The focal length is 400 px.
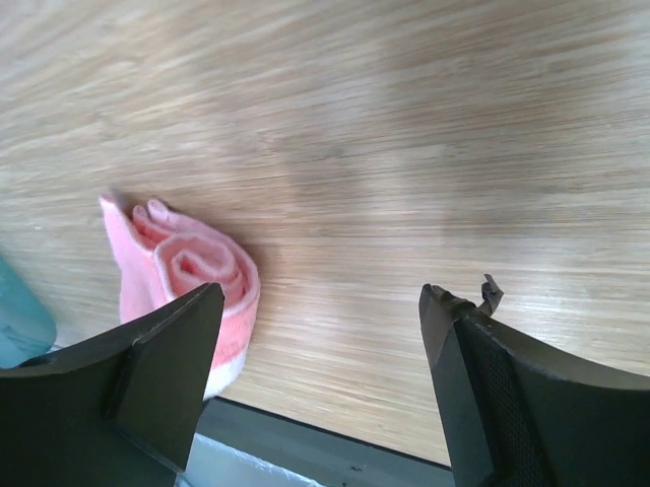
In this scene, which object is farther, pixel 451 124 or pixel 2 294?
pixel 2 294

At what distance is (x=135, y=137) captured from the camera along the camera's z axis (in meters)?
0.21

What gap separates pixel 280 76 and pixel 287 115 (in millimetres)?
15

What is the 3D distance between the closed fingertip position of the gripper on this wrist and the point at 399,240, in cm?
4.9

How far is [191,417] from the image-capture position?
0.12 m

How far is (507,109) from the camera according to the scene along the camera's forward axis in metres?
0.12

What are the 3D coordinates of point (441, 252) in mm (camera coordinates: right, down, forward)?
(49, 4, 170)

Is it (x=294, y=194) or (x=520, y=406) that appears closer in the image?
(x=520, y=406)

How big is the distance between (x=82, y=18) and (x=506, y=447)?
0.750 feet

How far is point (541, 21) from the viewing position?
0.353 ft

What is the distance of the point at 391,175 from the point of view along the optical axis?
15.8cm

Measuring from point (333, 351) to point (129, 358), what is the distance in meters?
0.19

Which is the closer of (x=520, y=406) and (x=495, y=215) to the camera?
(x=520, y=406)

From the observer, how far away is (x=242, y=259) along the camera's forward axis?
223 mm

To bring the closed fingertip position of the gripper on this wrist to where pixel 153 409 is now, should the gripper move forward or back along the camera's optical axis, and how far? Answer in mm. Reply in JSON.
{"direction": "back", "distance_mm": 59}

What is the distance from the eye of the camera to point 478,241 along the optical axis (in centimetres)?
15.9

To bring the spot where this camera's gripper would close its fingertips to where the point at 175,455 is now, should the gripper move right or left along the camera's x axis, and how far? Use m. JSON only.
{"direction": "left", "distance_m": 0.037}

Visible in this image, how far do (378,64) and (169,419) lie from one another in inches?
4.89

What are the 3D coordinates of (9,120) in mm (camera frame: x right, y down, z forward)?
(-210, -82, 261)

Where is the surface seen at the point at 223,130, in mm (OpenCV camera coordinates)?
(-47, -52, 183)

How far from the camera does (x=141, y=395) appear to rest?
3.30 inches

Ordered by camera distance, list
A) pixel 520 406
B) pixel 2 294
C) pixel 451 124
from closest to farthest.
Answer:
1. pixel 520 406
2. pixel 451 124
3. pixel 2 294

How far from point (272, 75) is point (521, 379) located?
5.30 inches

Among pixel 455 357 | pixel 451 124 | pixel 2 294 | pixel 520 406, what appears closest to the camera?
pixel 520 406

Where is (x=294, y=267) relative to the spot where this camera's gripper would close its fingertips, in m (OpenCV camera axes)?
(-0.015, -0.005, 0.072)

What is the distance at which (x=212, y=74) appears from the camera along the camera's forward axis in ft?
0.55

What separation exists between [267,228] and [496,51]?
0.440 ft
